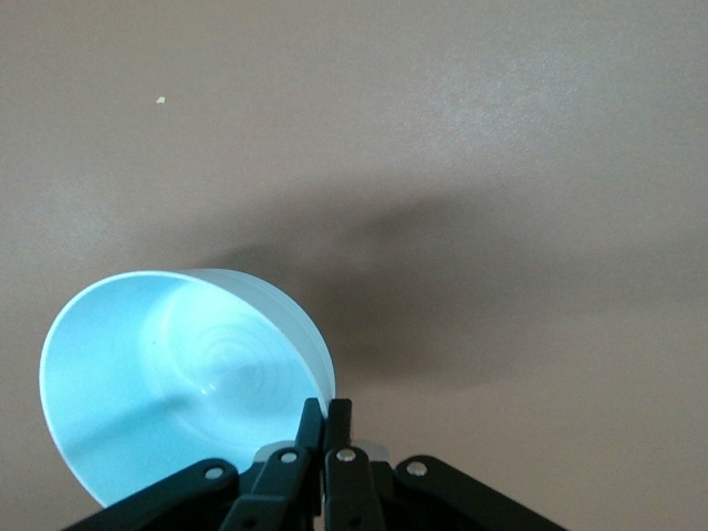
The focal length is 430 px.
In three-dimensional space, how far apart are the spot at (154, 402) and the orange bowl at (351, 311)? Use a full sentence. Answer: I don't see the orange bowl anywhere in the frame.
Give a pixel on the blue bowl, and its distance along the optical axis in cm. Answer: (176, 377), 19.9 centimetres
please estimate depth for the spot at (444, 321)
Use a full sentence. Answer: The distance between the camera and the spot at (444, 321) comes out to 26.4 centimetres.
